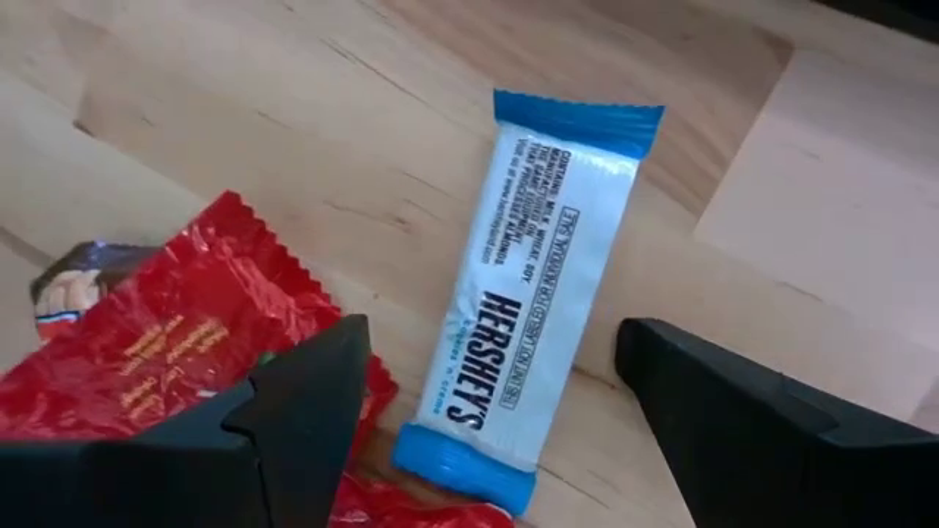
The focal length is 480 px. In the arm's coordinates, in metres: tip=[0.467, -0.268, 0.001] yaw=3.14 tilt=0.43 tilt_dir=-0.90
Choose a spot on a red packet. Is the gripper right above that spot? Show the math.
Red packet: pixel (220, 301)
Going straight down, the gripper lands at: (513, 342)
Offset right in the image ≈ -0.066 m
Offset up in the image ≈ 0.009 m
Image right, in the arm's axes = (cos(yaw), sin(yaw)) = (cos(3.14), sin(3.14)) = (-1.000, 0.002)
Image up, in the arm's axes = (-sin(yaw), cos(yaw)) = (-0.002, -1.000)
Move = offset right × image right + offset up × image up = -0.066 × (-1.000, 0.002) + 0.009 × (-0.002, -1.000) = (0.066, -0.009) m
Target = tip + move = (0.467, -0.268) + (0.066, -0.009) = (0.533, -0.277) m
Distance to move = √(0.066² + (-0.009)²) = 0.067 m
Lined up (within 0.02 m)? 0.067 ≥ 0.02, so no
